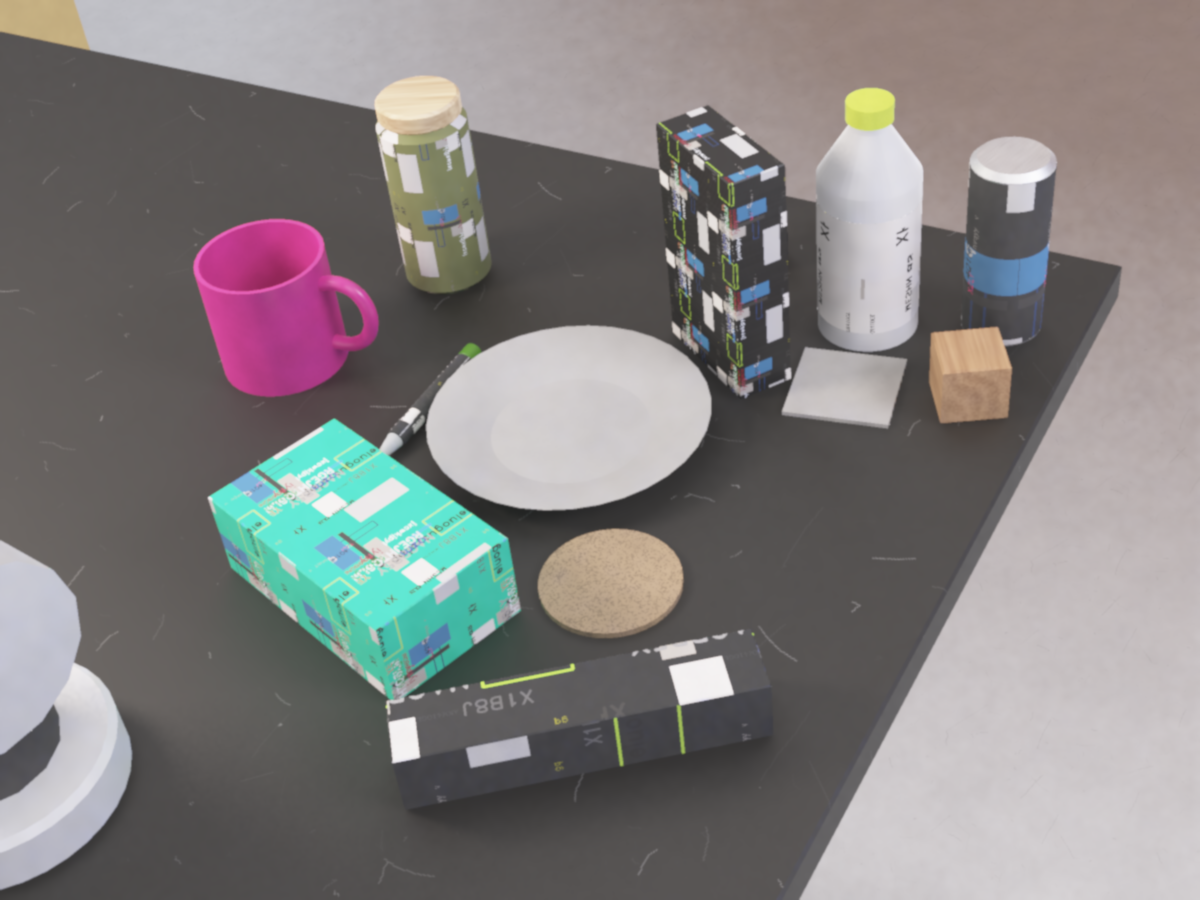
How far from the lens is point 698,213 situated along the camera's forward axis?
3.443ft

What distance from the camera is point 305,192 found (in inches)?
53.26

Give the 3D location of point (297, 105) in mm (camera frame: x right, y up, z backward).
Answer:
(-265, 302, -1465)

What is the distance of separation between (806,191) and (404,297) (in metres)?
1.285

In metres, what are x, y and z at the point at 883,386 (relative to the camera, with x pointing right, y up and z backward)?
(0.185, 0.042, -1.094)

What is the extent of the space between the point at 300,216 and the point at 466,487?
0.391m

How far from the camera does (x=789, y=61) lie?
2700 millimetres

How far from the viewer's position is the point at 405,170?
3.782 ft

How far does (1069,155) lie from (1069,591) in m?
0.877

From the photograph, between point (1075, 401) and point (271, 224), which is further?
point (1075, 401)

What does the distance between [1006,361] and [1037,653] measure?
75.0 cm

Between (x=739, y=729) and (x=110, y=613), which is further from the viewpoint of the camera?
(x=110, y=613)

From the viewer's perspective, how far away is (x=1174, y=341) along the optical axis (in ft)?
6.795

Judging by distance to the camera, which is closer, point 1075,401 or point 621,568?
point 621,568

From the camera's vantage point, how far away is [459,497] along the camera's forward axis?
3.464ft

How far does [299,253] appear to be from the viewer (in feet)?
3.849

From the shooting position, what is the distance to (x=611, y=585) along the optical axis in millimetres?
979
